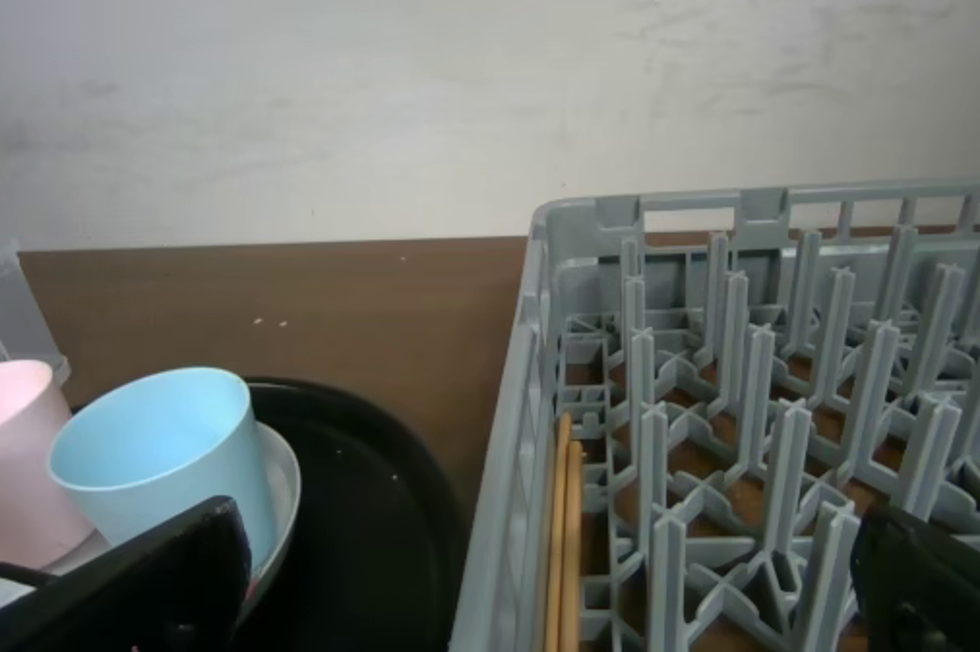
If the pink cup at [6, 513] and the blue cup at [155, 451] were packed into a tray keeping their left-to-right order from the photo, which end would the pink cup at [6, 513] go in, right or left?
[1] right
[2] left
2

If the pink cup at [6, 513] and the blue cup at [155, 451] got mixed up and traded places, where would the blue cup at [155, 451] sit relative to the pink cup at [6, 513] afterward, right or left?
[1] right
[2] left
2

